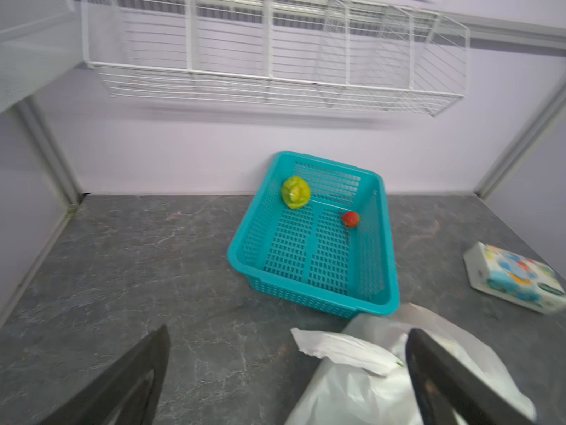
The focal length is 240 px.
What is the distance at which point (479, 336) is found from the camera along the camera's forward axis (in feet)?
1.451

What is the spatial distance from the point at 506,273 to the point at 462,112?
0.380m

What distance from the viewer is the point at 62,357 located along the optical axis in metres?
0.339

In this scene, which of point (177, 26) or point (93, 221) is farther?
point (93, 221)

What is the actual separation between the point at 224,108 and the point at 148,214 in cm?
28.2

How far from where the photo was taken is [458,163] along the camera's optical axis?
2.394 feet

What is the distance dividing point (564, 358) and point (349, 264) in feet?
1.294

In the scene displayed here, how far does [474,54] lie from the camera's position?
52.6 centimetres

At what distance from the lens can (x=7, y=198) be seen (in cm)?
40.6

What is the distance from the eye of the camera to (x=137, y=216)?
53.5 centimetres

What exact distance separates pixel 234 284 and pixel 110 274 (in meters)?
0.225

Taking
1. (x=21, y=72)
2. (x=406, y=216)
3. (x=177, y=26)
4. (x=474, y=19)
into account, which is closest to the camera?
(x=21, y=72)

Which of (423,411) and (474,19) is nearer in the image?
(423,411)

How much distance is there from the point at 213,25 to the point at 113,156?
0.347 metres

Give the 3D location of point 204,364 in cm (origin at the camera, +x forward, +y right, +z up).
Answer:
(35.6, -11.6, -21.0)

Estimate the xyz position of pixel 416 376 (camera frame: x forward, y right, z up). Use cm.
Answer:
(8.9, 4.9, -5.6)

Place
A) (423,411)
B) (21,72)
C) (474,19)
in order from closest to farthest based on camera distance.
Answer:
(423,411) < (21,72) < (474,19)

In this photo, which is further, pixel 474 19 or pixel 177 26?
pixel 474 19

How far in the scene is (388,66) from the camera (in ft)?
1.671

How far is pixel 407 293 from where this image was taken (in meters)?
0.487

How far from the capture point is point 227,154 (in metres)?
0.583

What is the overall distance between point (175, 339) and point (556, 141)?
3.258ft

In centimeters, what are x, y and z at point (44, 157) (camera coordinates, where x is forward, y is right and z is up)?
(48.4, -49.3, 10.7)
